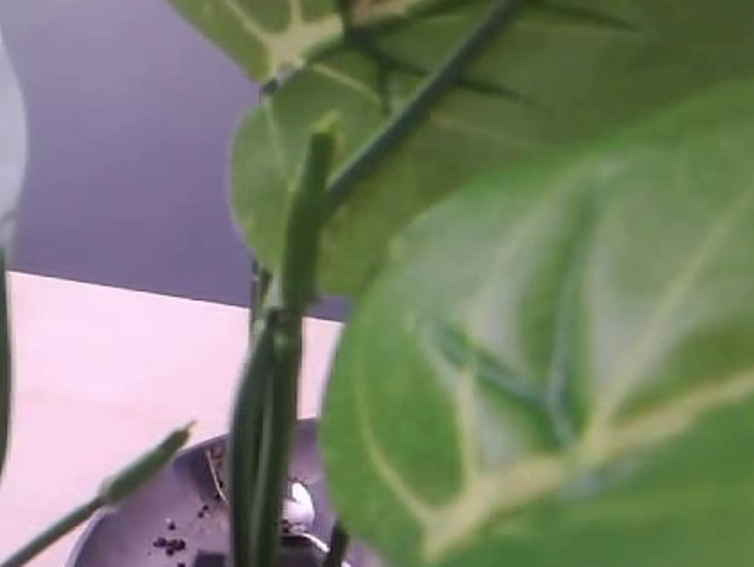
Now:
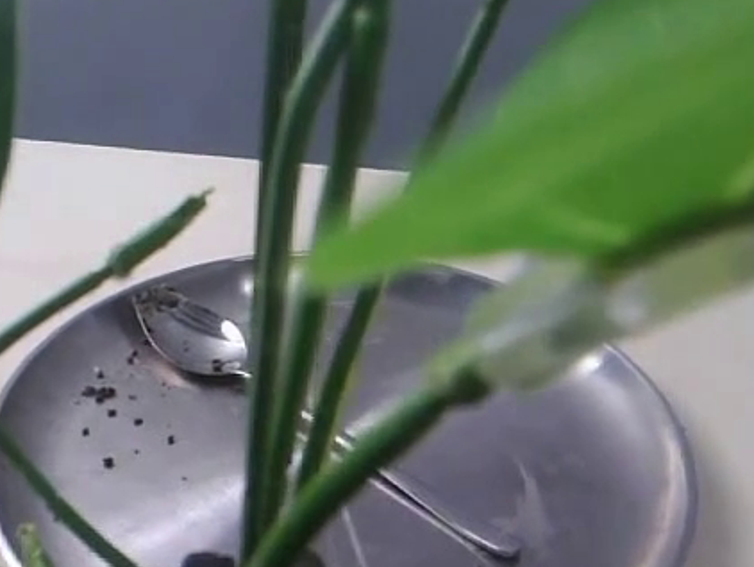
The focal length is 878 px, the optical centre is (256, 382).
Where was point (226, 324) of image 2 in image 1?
[295, 486]
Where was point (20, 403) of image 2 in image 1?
[97, 551]
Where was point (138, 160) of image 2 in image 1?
[216, 316]
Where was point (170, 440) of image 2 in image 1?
out of view
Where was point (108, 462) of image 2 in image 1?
out of view
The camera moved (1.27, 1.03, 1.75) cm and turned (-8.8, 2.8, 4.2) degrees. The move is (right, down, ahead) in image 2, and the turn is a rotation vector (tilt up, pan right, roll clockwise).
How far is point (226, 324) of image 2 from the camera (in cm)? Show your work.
Match in image 1: (295, 486)
Lens distortion: small
Corrected for the turn = (295, 486) rotated by (8.8, -2.8, -4.2) degrees = (254, 349)
Parallax in x = 254 - 226 = 28 px
Pixels from centre = 254 - 256 = -2 px
Depth = (focal length * move right - pixels from centre * move ahead) / parallax = (878 * 1.27 - (-2) * 1.75) / 28 = (1115.06 - (-3.5)) / 28 = 1118.56 / 28 = 39.9 cm
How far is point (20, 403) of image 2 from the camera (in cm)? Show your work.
Match in image 1: (97, 551)
Lens distortion: small
Corrected for the turn = (97, 551) rotated by (8.8, -2.8, -4.2) degrees = (63, 428)
Parallax in x = 63 - 20 = 43 px
Pixels from centre = 63 - 256 = -193 px
Depth = (focal length * move right - pixels from centre * move ahead) / parallax = (878 * 1.27 - (-193) * 1.75) / 43 = (1115.06 - (-337.75)) / 43 = 1452.81 / 43 = 33.8 cm
